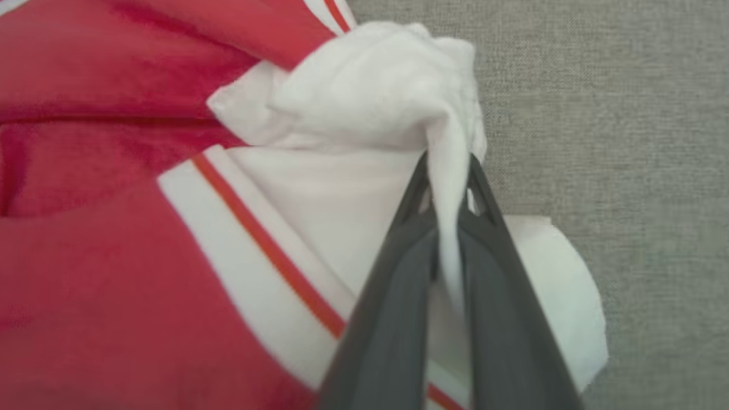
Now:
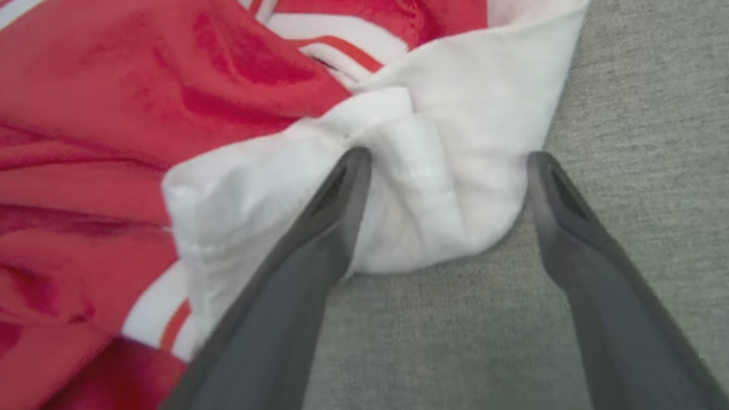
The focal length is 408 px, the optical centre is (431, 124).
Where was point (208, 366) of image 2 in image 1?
on the gripper
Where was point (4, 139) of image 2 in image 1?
out of view
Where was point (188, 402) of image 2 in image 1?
on the gripper
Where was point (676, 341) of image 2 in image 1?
on the gripper
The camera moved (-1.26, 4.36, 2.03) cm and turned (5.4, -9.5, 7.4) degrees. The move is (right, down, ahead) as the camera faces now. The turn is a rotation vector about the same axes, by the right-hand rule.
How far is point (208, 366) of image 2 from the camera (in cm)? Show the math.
Same point in image 1: it moves with the camera, so can't triangulate
Depth by eye ≈ 5.5 cm
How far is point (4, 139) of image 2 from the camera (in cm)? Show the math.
Same point in image 1: out of view, so can't triangulate
Depth by eye ≈ 12.2 cm
